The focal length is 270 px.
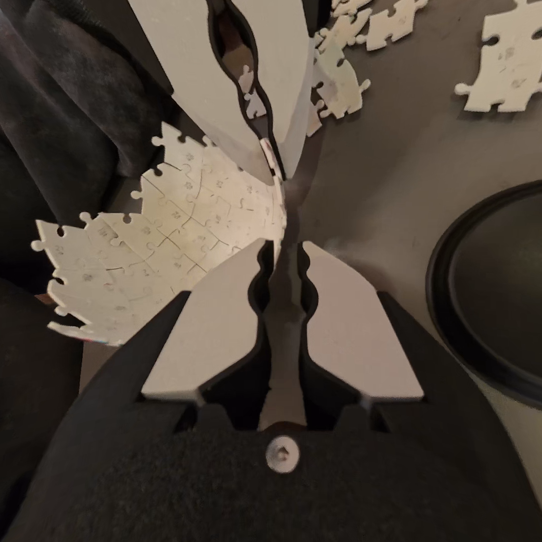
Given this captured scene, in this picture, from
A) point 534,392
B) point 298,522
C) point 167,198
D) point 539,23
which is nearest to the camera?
point 298,522

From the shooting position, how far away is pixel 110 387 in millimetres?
66

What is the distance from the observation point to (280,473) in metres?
0.05

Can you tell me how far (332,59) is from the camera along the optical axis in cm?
18.2

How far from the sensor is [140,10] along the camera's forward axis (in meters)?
0.10

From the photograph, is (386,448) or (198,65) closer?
(386,448)

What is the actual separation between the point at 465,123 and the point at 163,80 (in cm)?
14.2

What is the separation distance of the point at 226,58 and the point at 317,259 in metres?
0.26

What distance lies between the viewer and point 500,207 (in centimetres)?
10.5

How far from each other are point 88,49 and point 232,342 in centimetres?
25.3

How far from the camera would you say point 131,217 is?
19.2 centimetres

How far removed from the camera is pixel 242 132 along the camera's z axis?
0.12 m

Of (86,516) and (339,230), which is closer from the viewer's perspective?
(86,516)

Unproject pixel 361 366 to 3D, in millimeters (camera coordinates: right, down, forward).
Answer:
(23, 24, 68)

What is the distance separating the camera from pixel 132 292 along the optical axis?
17.3cm

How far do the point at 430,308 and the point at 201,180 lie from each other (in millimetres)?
153

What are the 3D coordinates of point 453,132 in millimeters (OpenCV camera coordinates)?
(94, -71, 132)

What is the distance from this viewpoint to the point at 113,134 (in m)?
0.25

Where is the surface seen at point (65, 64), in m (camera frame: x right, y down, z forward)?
(-0.153, -0.155, 0.210)

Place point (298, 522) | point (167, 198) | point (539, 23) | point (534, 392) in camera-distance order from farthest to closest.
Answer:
point (167, 198)
point (539, 23)
point (534, 392)
point (298, 522)

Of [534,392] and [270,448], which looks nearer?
[270,448]

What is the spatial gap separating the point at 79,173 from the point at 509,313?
361mm

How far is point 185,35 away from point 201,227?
0.10 metres
